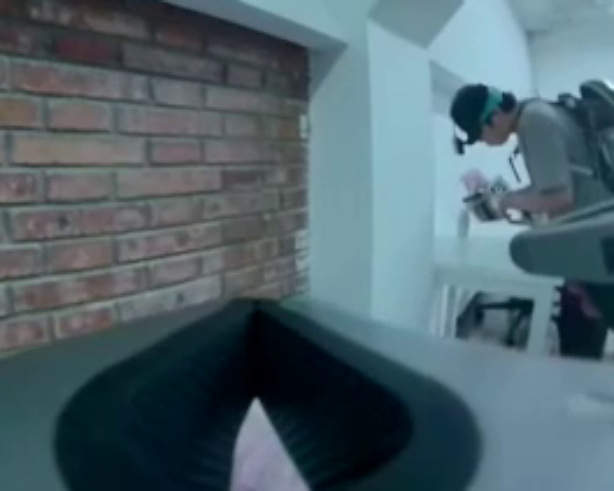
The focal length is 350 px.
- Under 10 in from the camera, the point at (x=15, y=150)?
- No
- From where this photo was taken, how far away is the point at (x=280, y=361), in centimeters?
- I'd say 10.8 cm.
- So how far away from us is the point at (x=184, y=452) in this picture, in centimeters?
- Roughly 8.4 cm from the viewpoint.
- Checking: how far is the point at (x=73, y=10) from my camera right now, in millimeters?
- Close to 399 mm.
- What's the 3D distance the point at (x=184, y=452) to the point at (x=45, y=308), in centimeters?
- roughly 57.0 cm
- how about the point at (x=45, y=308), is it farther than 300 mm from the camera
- Yes
